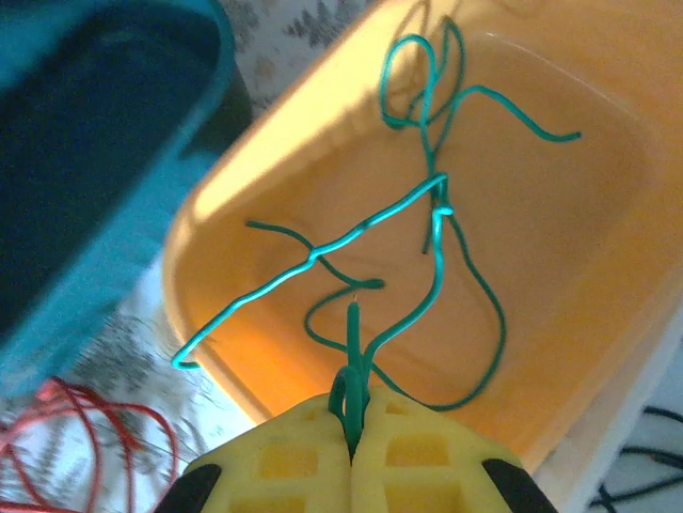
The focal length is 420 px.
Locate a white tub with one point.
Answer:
(638, 431)

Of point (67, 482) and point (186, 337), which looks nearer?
point (186, 337)

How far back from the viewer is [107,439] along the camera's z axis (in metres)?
0.221

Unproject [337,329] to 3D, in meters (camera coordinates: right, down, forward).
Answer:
(-0.004, 0.038, 0.216)

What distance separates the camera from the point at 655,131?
0.219m

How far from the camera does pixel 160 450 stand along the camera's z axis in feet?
0.708

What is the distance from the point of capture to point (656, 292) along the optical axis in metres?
0.143

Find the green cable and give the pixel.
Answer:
(363, 224)

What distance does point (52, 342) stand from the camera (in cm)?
19.6

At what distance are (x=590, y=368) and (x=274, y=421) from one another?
0.117 meters

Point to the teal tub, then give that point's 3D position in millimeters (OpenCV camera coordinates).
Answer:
[97, 160], at (-156, -60, 260)

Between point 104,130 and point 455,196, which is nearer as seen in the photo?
point 455,196

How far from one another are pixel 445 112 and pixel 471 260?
0.086 meters

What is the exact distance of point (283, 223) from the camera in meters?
0.231

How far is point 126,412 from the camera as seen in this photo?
223 mm

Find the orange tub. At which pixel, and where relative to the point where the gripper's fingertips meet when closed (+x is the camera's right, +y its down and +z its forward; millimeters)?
(598, 214), offset (128, -57, 116)

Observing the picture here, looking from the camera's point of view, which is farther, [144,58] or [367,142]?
[144,58]

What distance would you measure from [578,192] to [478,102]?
0.242 ft

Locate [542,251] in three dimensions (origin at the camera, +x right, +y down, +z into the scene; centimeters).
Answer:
(10.0, -0.2, 21.0)

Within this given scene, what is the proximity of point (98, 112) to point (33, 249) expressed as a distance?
0.313ft

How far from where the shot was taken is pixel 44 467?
0.727 ft
